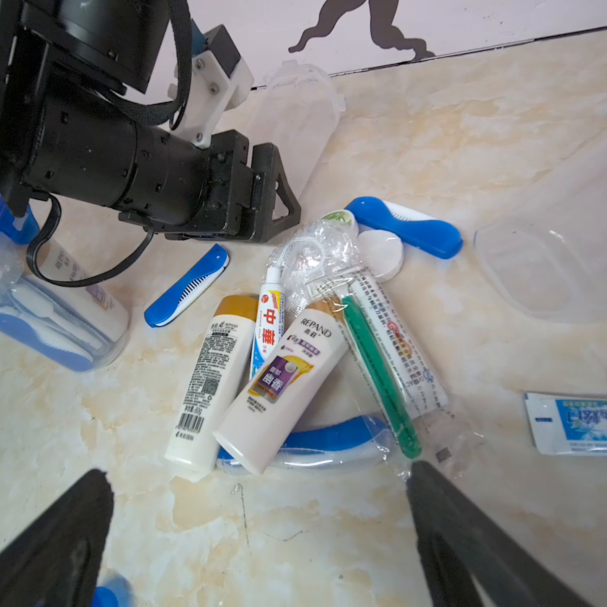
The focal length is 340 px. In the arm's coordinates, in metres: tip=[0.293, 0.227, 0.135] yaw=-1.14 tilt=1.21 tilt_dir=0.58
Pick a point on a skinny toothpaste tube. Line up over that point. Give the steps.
Skinny toothpaste tube: at (269, 324)
Spot straight below the gripper: (342, 546)
Error right in the picture ≈ -0.030 m
Error up in the picture ≈ 0.124 m
Picture right, in the arm's axes = (cos(yaw), sin(yaw)) = (cos(-1.14), sin(-1.14)) = (0.418, -0.909)
Picture up, in the arm's axes = (-sin(yaw), cos(yaw)) = (0.909, 0.418)
Move = error right * picture right + error up * picture up = -0.030 * (0.418, -0.909) + 0.124 * (0.909, 0.418) = (0.100, 0.079) m
Target = tip + move = (0.293, 0.227) + (0.100, 0.079) = (0.393, 0.306) m
Distance to move = sqrt(0.100^2 + 0.079^2) = 0.127 m
Lined up before the move (within 0.02 m)? 0.127 >= 0.02, so no
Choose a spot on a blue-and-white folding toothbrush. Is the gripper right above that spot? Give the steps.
Blue-and-white folding toothbrush: at (188, 287)
Spot straight below the gripper: (342, 546)
Error right in the picture ≈ -0.114 m
Error up in the picture ≈ 0.192 m
Picture right, in the arm's axes = (cos(yaw), sin(yaw)) = (cos(-1.14), sin(-1.14)) = (0.418, -0.909)
Picture up, in the arm's axes = (-sin(yaw), cos(yaw)) = (0.909, 0.418)
Move = error right * picture right + error up * picture up = -0.114 * (0.418, -0.909) + 0.192 * (0.909, 0.418) = (0.127, 0.184) m
Target = tip + move = (0.293, 0.227) + (0.127, 0.184) = (0.420, 0.411) m
Distance to move = sqrt(0.127^2 + 0.184^2) = 0.224 m
Lined up (within 0.02 m)? 0.224 >= 0.02, so no
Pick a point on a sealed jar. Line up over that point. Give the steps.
Sealed jar: at (110, 314)
Spot straight below the gripper: (342, 546)
Error right in the picture ≈ -0.179 m
Error up in the picture ≈ 0.164 m
Picture right, in the arm's axes = (cos(yaw), sin(yaw)) = (cos(-1.14), sin(-1.14)) = (0.418, -0.909)
Picture up, in the arm's axes = (-sin(yaw), cos(yaw)) = (0.909, 0.418)
Move = error right * picture right + error up * picture up = -0.179 * (0.418, -0.909) + 0.164 * (0.909, 0.418) = (0.074, 0.231) m
Target = tip + move = (0.293, 0.227) + (0.074, 0.231) = (0.367, 0.458) m
Distance to move = sqrt(0.074^2 + 0.231^2) = 0.243 m
Lined up before the move (within 0.02 m)? 0.243 >= 0.02, so no
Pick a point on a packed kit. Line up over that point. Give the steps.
Packed kit: at (59, 332)
Spot straight below the gripper: (342, 546)
Error right in the picture ≈ -0.197 m
Error up in the picture ≈ 0.132 m
Picture right, in the arm's axes = (cos(yaw), sin(yaw)) = (cos(-1.14), sin(-1.14)) = (0.418, -0.909)
Picture up, in the arm's axes = (-sin(yaw), cos(yaw)) = (0.909, 0.418)
Move = error right * picture right + error up * picture up = -0.197 * (0.418, -0.909) + 0.132 * (0.909, 0.418) = (0.038, 0.234) m
Target = tip + move = (0.293, 0.227) + (0.038, 0.234) = (0.331, 0.461) m
Distance to move = sqrt(0.038^2 + 0.234^2) = 0.237 m
Lined up before the move (within 0.02 m)? 0.237 >= 0.02, so no
